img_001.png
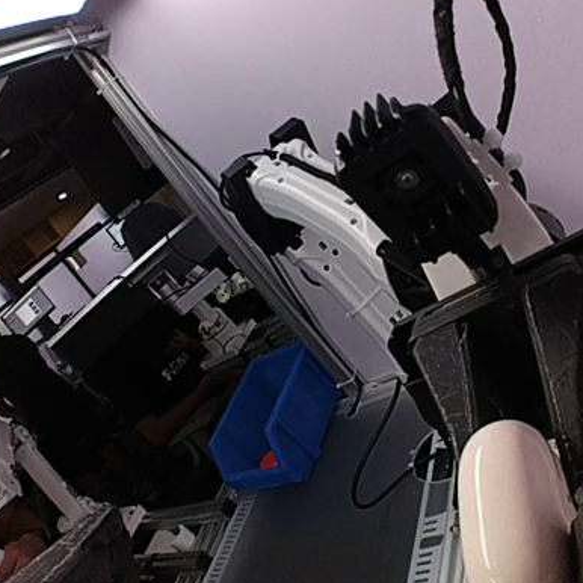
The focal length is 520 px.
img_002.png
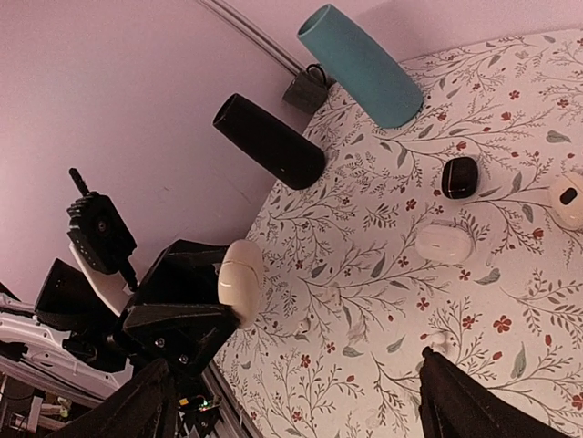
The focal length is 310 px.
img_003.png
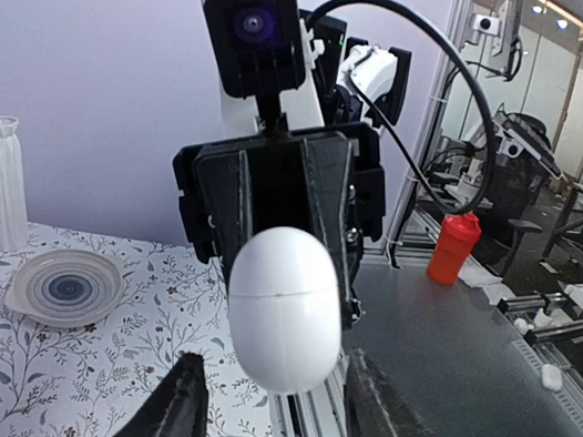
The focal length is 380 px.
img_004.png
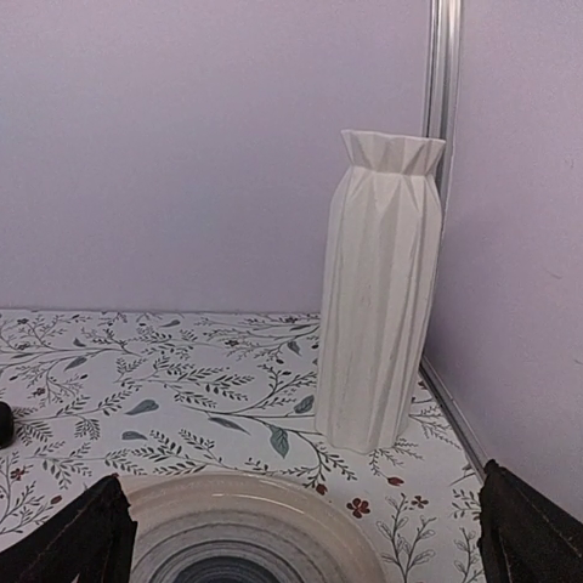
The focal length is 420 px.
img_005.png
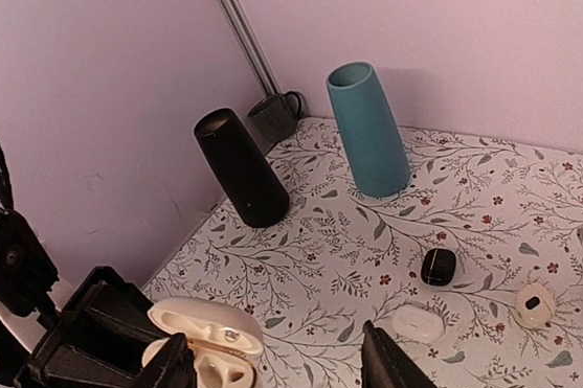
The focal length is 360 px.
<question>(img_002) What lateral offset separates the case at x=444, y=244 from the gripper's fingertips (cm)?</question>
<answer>15.5 centimeters to the right.</answer>
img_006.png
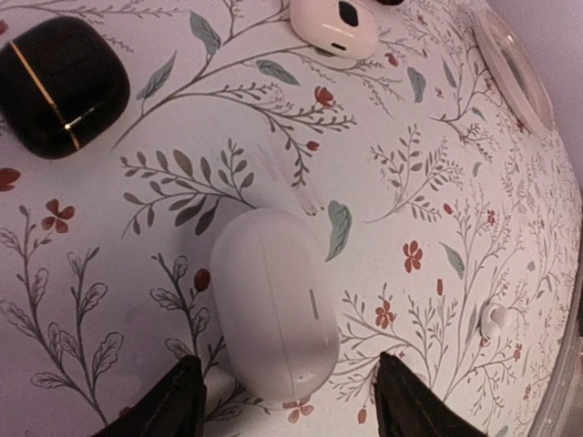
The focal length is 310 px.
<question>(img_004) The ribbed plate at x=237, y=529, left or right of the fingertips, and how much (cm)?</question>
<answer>4.0 centimeters to the left.</answer>
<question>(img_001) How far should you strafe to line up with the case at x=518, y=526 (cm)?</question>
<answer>3.5 centimeters to the right.</answer>
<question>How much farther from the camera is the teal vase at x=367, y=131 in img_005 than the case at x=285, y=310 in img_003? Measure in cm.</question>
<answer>42.7 centimeters.</answer>
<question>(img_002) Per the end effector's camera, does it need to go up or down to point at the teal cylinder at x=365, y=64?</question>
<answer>Up.</answer>
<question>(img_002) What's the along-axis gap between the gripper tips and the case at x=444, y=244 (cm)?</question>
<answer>19.2 centimeters.</answer>
